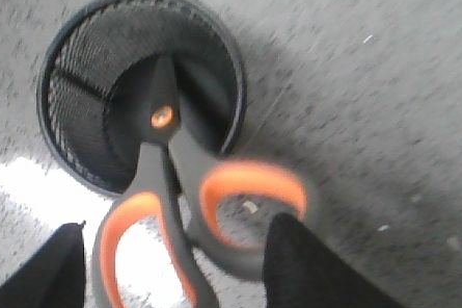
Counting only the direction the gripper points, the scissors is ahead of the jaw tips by 3 inches.
